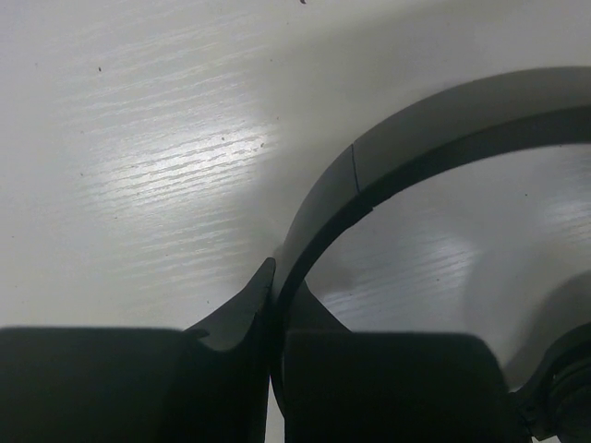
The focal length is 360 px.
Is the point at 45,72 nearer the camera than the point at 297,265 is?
No.
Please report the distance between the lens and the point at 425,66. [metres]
0.132 m.
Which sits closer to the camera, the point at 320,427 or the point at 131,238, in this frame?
The point at 320,427.
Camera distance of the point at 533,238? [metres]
0.149 m.
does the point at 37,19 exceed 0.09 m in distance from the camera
Yes.
